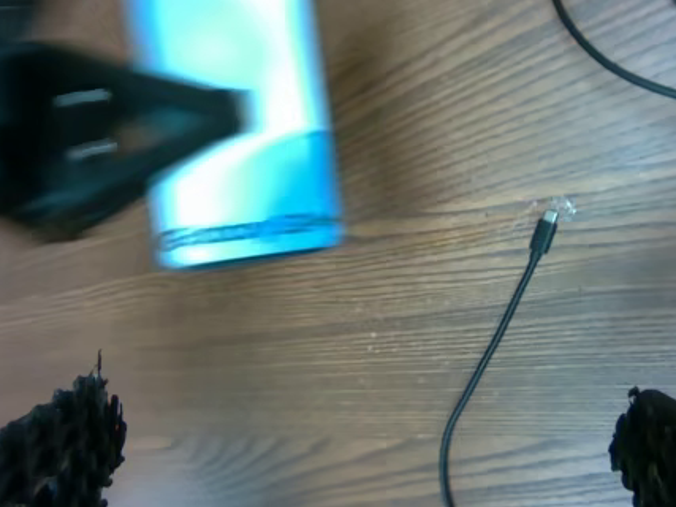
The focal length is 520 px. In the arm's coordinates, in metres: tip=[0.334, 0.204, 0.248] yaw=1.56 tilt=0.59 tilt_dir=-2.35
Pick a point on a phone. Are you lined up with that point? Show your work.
Phone: at (244, 205)
Spot straight below the gripper: (558, 268)
Error right in the picture ≈ -0.111 m
Error up in the picture ≈ 0.040 m
Picture right, in the arm's axes = (cos(yaw), sin(yaw)) = (cos(1.56), sin(1.56)) = (0.011, 1.000)
Picture up, in the arm's axes = (-sin(yaw), cos(yaw)) = (-1.000, 0.011)
Move = error right × picture right + error up × picture up = -0.111 × (0.011, 1.000) + 0.040 × (-1.000, 0.011) = (-0.041, -0.111) m
Goal = tip + move = (0.334, 0.204) + (-0.041, -0.111) = (0.293, 0.093) m
Distance to move = √((-0.041)² + (-0.111)²) = 0.118 m
Lined up (within 0.02 m)? 0.118 ≥ 0.02, so no
